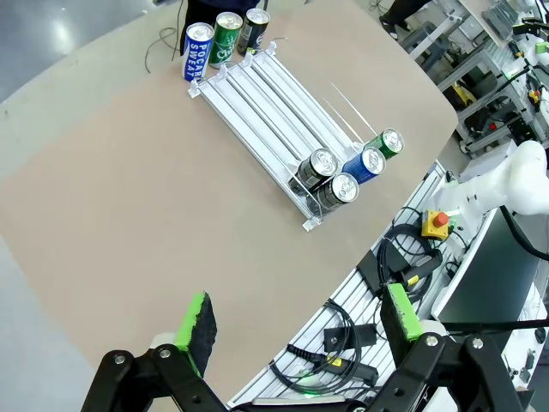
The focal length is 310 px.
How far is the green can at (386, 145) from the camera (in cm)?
58.3
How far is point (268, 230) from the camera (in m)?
0.586
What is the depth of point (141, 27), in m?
1.578
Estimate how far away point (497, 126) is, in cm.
196.5
